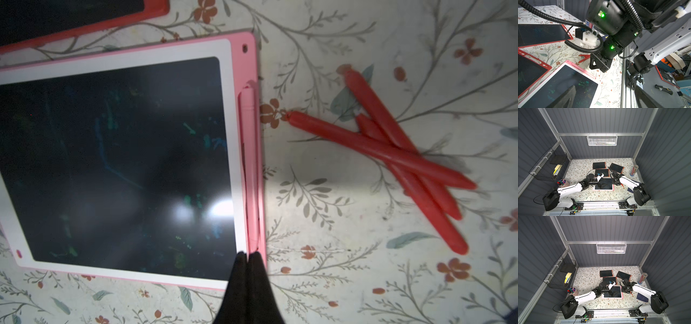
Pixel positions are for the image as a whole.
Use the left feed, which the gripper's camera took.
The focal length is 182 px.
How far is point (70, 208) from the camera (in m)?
0.170
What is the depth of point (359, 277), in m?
0.141
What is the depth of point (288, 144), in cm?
12.6
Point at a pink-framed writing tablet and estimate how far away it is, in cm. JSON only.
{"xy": [227, 112], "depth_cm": 12.5}
